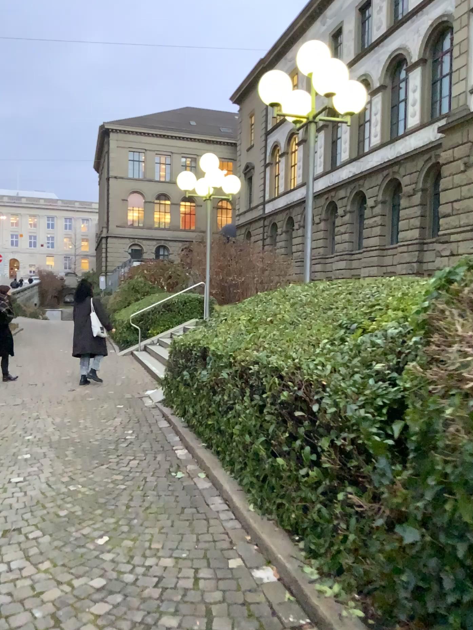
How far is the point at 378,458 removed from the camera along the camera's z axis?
2417mm

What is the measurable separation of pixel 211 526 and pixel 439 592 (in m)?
1.75

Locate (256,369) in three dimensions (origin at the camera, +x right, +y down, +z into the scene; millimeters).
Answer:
(146, 395, 3895)

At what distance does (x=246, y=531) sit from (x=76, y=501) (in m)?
1.28

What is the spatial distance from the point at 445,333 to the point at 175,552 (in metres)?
1.91

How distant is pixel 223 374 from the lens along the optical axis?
14.6 feet

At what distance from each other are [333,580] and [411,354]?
122cm

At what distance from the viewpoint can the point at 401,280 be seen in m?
4.18

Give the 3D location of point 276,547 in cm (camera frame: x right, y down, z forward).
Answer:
(23, 129, 300)

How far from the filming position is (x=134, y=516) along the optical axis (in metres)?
3.52

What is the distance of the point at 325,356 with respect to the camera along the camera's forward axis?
3.33 meters

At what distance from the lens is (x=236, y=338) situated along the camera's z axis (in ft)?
15.9

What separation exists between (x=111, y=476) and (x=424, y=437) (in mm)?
2825

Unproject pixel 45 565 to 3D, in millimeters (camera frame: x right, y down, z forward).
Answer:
(-1017, 1335, 2880)

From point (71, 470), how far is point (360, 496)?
2.75m

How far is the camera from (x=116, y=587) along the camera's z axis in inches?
105

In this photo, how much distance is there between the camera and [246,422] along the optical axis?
12.2 ft

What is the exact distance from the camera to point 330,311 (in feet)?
14.0
